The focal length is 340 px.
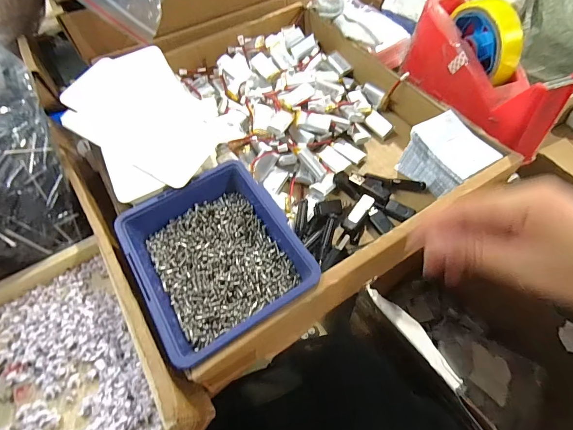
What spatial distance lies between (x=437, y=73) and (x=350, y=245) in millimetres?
239

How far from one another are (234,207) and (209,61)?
10.30 inches

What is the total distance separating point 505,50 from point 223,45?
0.342 meters

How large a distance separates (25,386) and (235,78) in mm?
381

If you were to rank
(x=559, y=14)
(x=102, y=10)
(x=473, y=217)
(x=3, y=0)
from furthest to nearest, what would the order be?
(x=559, y=14) → (x=3, y=0) → (x=102, y=10) → (x=473, y=217)

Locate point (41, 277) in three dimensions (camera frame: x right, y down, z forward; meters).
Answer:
(-0.226, 0.057, 0.312)

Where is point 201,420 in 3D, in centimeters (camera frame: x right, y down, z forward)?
(-6.0, 14.5, 24.6)

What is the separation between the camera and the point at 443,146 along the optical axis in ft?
1.073

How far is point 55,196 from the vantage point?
0.309 meters

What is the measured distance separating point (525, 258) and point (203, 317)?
222 millimetres

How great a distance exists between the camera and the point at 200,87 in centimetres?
43.6

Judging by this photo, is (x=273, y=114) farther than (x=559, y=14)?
No

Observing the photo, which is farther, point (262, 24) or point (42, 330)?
point (262, 24)

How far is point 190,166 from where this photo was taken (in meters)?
0.321

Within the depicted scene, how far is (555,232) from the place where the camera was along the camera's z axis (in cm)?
18.4

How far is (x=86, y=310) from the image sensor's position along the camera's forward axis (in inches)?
11.63

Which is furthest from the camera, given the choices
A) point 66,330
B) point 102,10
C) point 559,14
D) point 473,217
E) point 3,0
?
point 559,14

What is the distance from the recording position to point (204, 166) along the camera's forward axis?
1.077 ft

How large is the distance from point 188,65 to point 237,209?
0.250m

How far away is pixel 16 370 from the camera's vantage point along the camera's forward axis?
278 mm

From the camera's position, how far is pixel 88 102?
13.28 inches

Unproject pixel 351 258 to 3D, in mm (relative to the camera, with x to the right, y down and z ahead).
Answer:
(52, 34, 270)

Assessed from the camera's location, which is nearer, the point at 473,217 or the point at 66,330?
the point at 473,217
